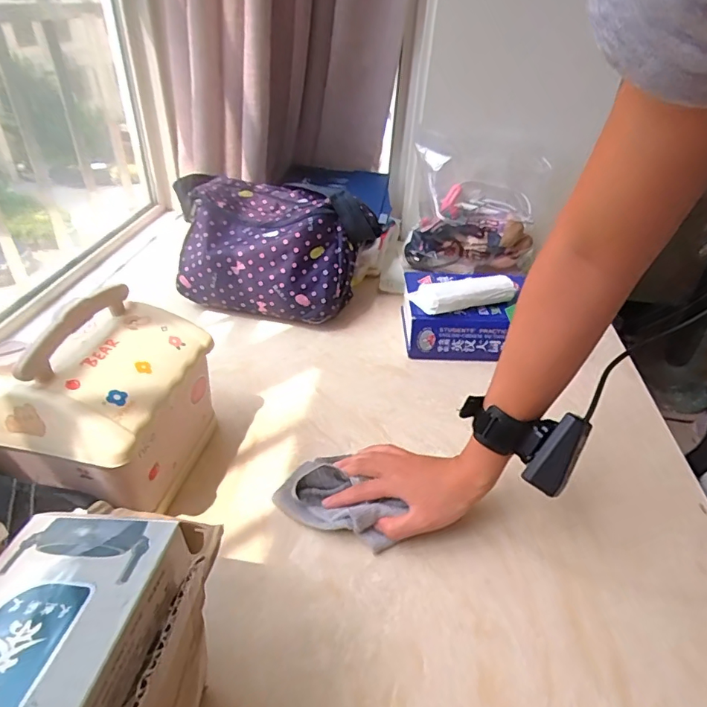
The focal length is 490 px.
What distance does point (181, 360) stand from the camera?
0.48 meters

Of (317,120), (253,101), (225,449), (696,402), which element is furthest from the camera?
(696,402)

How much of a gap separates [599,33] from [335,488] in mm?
407

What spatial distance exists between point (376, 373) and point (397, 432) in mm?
109

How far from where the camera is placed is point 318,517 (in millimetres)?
471

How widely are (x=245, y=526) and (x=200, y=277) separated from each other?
0.41m

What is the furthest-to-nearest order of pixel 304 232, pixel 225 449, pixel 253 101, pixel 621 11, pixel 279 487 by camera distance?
pixel 253 101 > pixel 304 232 > pixel 225 449 > pixel 279 487 > pixel 621 11

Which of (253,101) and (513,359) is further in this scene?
(253,101)

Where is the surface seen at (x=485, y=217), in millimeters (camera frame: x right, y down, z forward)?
(229, -236, 849)

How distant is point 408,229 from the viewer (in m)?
0.98

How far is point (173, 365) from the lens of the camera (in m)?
0.47

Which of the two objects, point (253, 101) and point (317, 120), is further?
point (317, 120)

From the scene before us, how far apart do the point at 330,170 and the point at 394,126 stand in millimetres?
154

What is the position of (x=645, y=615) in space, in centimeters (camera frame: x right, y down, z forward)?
(25.4, 22.7, 42.5)

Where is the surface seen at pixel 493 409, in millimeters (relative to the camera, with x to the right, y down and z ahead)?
(121, 48, 422)

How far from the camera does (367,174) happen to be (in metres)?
1.04

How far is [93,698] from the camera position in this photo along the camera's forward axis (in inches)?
7.66

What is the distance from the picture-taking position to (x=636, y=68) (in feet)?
0.76

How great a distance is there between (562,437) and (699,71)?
27.6cm

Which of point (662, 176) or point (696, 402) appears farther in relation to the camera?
point (696, 402)

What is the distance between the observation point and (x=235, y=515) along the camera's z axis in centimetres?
48.7

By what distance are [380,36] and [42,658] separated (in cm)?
94.4

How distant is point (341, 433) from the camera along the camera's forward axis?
587 mm
